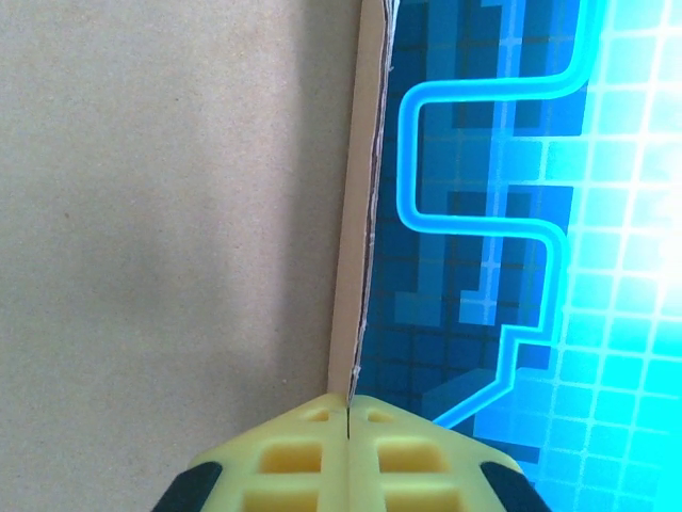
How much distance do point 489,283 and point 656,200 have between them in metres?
0.148

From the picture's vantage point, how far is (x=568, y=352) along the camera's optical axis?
15.27 inches

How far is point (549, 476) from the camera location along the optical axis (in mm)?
426

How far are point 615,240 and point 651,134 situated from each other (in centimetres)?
8.7

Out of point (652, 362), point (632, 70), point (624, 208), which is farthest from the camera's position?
point (652, 362)

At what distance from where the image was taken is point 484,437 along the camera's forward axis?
0.435 meters

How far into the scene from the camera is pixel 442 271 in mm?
400

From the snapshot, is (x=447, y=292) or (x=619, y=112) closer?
(x=619, y=112)

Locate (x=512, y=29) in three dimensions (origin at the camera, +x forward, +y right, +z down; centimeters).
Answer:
(33.1, 13.6, -18.5)

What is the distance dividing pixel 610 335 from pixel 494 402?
0.411 ft

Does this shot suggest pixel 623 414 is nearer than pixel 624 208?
No

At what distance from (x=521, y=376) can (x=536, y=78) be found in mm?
271

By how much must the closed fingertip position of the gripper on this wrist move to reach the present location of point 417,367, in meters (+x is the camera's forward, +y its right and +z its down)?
(0.341, 0.076, 0.077)

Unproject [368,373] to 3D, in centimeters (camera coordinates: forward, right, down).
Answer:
(45.2, 2.8, 12.3)

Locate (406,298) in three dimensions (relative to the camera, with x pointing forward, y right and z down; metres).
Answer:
(0.417, 0.064, 0.038)

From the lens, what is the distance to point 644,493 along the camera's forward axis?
0.403 meters

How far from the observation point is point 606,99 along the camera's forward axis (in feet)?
1.071

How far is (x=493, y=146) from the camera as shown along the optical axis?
0.358 m

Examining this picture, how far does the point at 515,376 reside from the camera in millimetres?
408

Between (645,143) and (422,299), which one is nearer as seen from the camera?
(645,143)

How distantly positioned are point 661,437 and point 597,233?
20.7 cm

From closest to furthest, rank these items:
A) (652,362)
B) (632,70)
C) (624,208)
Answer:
(632,70) < (624,208) < (652,362)

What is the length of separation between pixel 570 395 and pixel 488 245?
6.59 inches

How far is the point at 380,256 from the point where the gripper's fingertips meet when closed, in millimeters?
324

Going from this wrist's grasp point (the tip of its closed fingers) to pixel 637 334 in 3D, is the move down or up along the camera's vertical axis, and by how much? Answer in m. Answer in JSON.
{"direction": "down", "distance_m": 0.031}

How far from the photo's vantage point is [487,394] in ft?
1.381
